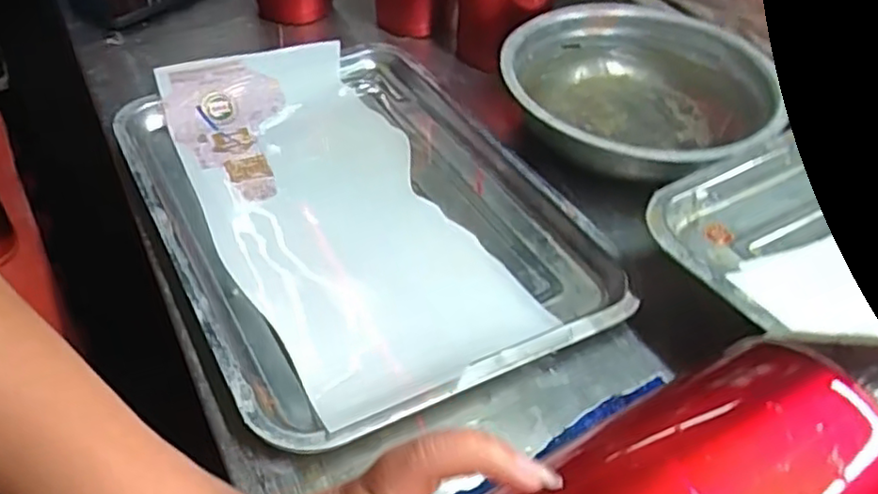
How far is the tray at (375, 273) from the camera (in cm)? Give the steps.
Endpoints: (171, 64), (340, 448)
Physical size ≈ 29.2 cm
Apparent size = √((340 - 171)² + (448 - 64)²) = 420 px
Focal length ≈ 650 px
Distance = focal length × physical size / apparent size = 650 × 29.2 / 420 = 45.2 cm
